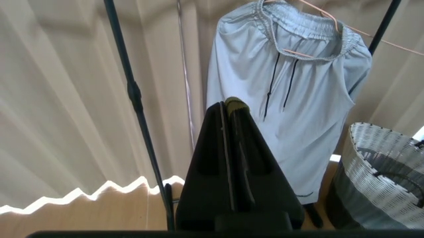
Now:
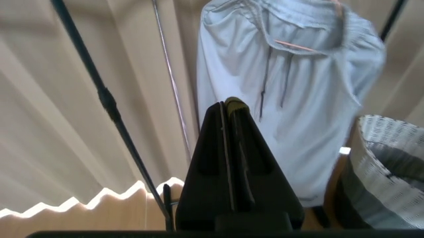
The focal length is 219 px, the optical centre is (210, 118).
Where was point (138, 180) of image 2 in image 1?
[141, 176]
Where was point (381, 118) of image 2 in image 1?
[370, 125]
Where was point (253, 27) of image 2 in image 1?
[264, 37]
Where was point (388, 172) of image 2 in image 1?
[375, 171]
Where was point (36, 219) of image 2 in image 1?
[38, 214]
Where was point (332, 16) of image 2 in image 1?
[331, 30]
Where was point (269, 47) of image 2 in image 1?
[277, 54]
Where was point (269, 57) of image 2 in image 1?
[276, 63]
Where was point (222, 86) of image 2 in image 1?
[231, 89]
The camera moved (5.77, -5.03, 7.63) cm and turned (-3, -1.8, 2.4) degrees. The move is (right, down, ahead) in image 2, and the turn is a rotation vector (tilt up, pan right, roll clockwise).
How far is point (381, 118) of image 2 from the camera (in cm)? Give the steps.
Match in image 1: (370, 125)
Lens distortion: small
Without the rotation = (370, 125) rotated by (3, 1.8, -2.4) degrees = (381, 107)
Parallax in y = 107 - 118 = -11 px
Pixels from centre = 107 - 118 = -11 px
Depth = (focal length · move down - pixels from centre · move ahead) / parallax = (219 · (-5.03) - (-11) · 7.63) / (-11) = (-1101.57 - (-83.93)) / (-11) = -1017.64 / (-11) = 92.5 cm
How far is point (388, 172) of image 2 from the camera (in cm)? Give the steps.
Match in image 1: (375, 171)
Lens distortion: small
Without the rotation = (375, 171) rotated by (3, 1.8, -2.4) degrees = (386, 153)
Parallax in y = 153 - 172 = -19 px
Pixels from centre = 153 - 118 = 35 px
Depth = (focal length · move down - pixels from centre · move ahead) / parallax = (219 · (-5.03) - 35 · 7.63) / (-19) = (-1101.57 - 267.05) / (-19) = -1368.62 / (-19) = 72.0 cm
